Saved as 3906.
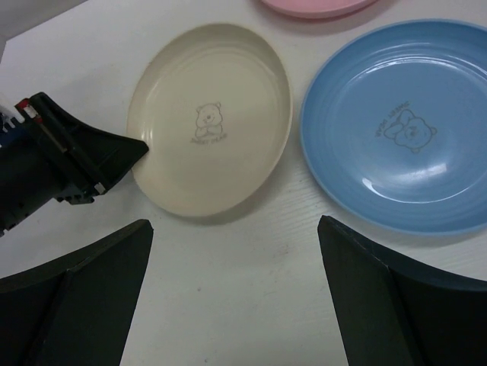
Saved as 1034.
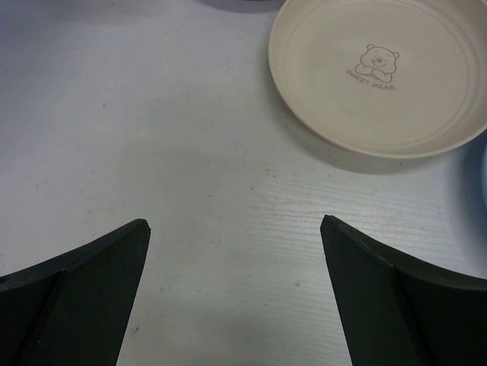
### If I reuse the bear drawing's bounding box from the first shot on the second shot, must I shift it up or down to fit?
Up.

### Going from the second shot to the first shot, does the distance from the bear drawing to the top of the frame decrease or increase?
Increase.

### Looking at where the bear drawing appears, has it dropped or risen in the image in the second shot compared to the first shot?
Risen.

